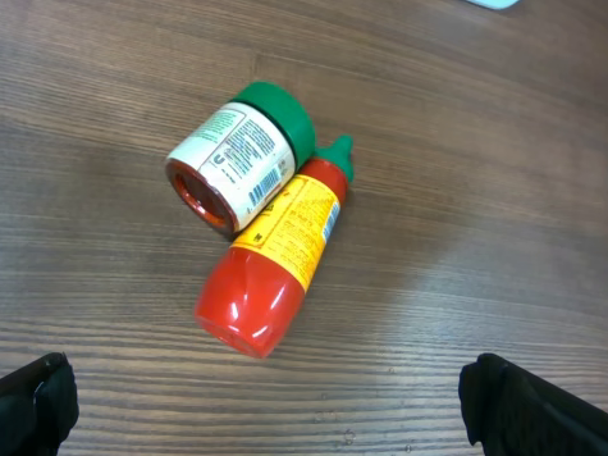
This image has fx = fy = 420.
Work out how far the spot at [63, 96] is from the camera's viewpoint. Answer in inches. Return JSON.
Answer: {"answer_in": 10.6}
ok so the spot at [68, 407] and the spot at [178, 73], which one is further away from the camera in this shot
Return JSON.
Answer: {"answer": "spot at [178, 73]"}
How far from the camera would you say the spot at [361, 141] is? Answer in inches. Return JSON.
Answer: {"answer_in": 14.3}
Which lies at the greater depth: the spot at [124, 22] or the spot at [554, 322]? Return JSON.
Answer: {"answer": "spot at [554, 322]"}
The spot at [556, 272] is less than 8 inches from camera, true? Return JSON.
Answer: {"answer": false}
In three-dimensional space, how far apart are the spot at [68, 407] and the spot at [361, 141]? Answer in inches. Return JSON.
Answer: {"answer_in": 12.4}
